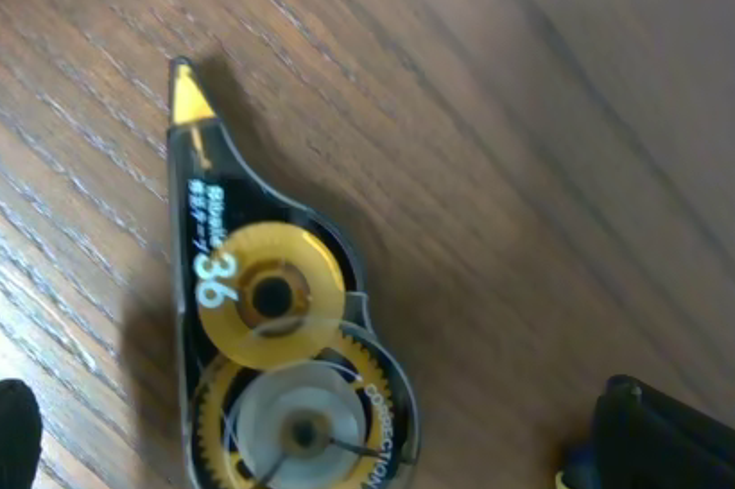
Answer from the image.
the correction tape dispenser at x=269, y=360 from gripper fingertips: 2.2 centimeters
